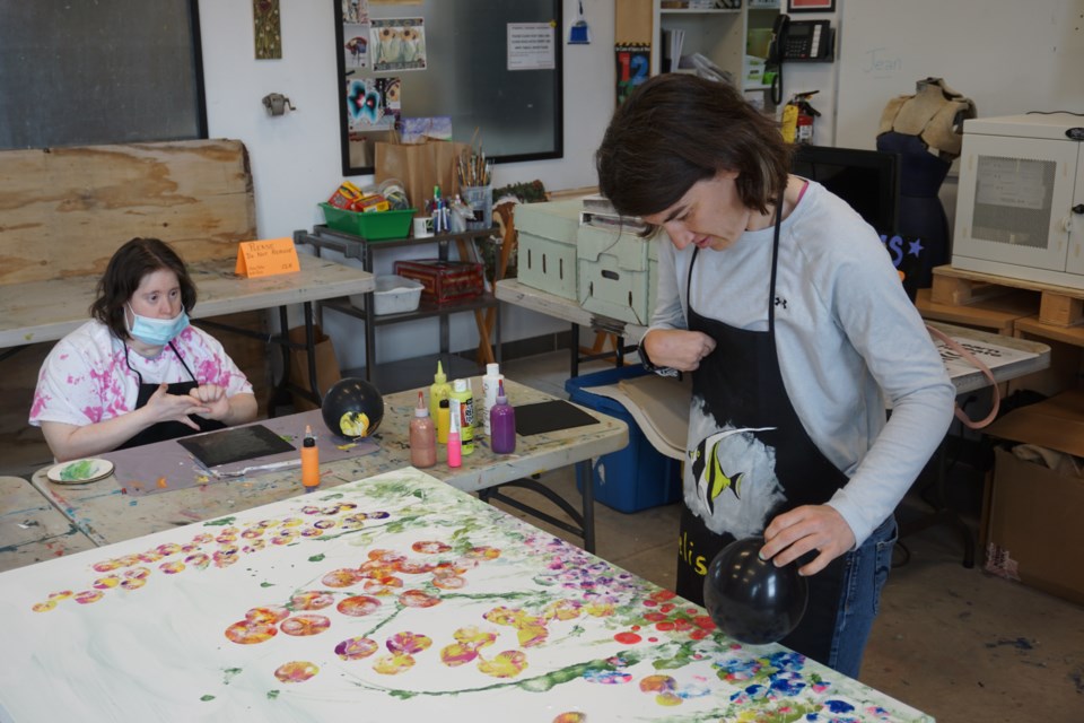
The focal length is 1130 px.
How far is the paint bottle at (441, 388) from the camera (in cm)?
247.5
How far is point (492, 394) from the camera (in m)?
2.50
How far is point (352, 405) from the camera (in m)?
2.46
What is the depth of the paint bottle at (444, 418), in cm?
243.8
